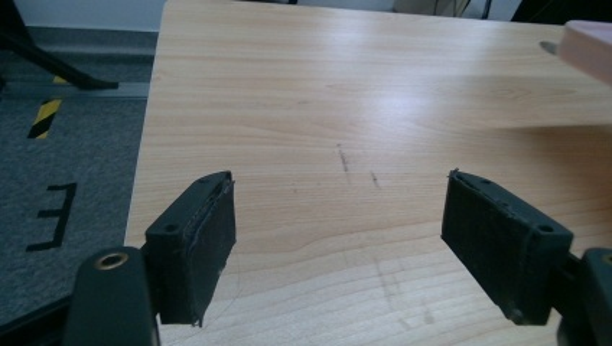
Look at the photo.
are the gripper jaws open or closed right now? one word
open
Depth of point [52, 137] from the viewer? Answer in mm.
1011 mm
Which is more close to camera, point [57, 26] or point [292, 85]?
point [292, 85]
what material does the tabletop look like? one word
wood
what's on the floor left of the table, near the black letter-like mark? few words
yellow and black striped tape
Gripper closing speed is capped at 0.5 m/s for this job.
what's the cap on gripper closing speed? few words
0.5 m/s
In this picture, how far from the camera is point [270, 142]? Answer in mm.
238 mm
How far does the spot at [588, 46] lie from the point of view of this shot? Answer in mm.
250 mm
